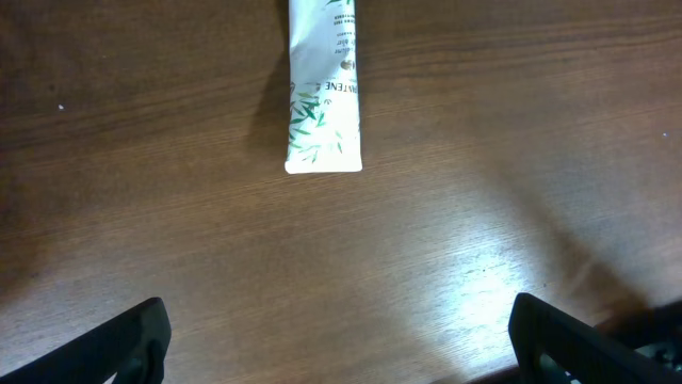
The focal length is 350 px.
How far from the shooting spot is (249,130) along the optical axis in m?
0.291

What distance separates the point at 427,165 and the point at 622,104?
23.8cm

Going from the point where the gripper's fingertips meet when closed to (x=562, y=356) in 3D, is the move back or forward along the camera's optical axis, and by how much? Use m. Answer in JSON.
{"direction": "back", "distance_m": 0.021}

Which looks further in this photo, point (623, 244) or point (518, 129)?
point (623, 244)

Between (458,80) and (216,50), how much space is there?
0.714 ft

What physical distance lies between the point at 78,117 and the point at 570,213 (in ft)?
1.541

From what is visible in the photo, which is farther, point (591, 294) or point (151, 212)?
point (591, 294)

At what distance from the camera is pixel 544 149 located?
1.167ft

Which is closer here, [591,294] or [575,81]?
[575,81]

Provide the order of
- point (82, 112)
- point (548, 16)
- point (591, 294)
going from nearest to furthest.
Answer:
point (82, 112) → point (548, 16) → point (591, 294)

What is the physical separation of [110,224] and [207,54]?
157 mm

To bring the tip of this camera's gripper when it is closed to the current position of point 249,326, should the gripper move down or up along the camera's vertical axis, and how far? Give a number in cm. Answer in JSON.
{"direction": "down", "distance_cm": 8.6}

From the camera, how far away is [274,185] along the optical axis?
0.300 m

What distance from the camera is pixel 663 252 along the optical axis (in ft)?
1.333

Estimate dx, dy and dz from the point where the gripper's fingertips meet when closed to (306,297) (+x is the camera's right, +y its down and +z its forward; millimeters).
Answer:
(-32, 61, 221)

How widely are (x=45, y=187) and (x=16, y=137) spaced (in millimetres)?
41

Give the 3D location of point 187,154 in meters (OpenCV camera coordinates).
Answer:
(-0.127, -0.032, 0.282)

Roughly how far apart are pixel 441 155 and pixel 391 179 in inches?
2.18

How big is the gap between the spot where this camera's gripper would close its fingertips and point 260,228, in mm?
218

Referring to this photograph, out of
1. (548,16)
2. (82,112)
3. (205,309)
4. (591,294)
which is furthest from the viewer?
(591,294)

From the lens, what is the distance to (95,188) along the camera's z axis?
0.886ft

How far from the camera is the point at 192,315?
0.296 m

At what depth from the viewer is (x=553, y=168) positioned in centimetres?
36.1

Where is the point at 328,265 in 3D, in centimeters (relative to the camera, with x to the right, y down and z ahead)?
(-1.2, 6.6, 31.8)

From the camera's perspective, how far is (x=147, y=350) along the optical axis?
0.279 feet

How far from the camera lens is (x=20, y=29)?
0.249 meters

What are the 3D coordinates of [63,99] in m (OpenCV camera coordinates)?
(-0.211, -0.071, 0.259)
